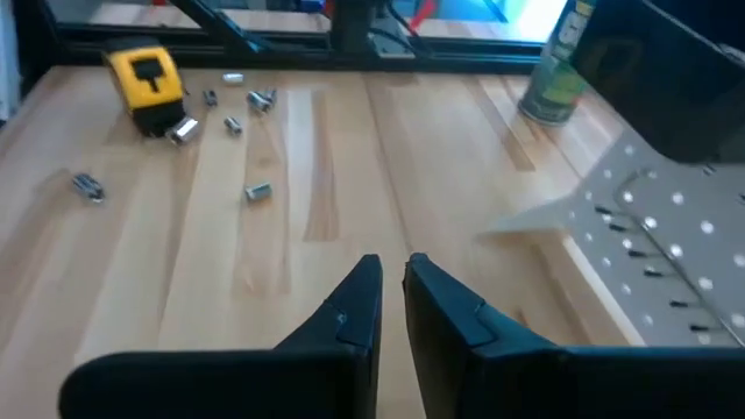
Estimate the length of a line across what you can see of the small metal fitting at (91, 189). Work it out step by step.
Real span ≈ 3.0 cm
Edge pixels: (75, 174), (102, 200)
Span in pixels = √((102 − 75)² + (200 − 174)²) = 37 px
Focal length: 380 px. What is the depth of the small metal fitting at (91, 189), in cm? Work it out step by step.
Distance = focal length × real span / span in pixels = 380 × 3.0 / 37 = 30.8 cm
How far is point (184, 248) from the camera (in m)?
0.30
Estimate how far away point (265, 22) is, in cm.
56.4
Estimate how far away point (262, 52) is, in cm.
47.7
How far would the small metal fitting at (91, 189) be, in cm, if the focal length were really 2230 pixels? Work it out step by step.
Distance = focal length × real span / span in pixels = 2230 × 3.0 / 37 = 180.8 cm
